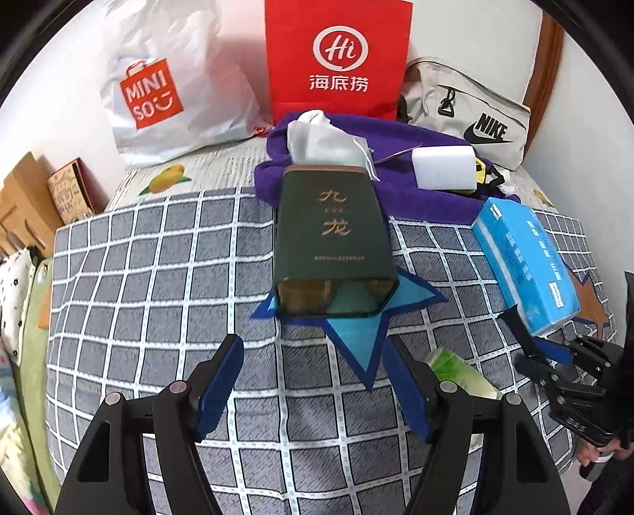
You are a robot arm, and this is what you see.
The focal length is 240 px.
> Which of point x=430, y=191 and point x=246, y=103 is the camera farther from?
point x=246, y=103
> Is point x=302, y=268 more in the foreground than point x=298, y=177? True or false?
true
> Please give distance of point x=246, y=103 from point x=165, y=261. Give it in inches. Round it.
11
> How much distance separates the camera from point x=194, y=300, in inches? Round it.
8
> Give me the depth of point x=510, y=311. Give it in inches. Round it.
7
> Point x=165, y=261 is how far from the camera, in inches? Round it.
8
